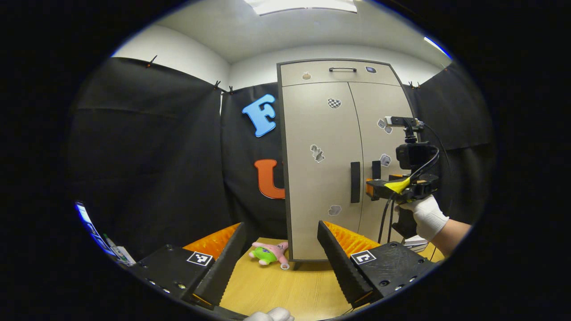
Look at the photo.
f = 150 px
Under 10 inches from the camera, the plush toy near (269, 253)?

no

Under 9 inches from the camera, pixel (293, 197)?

no

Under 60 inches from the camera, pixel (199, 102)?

yes

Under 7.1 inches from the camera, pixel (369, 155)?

no

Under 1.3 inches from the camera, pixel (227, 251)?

no

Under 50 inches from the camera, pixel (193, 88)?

yes

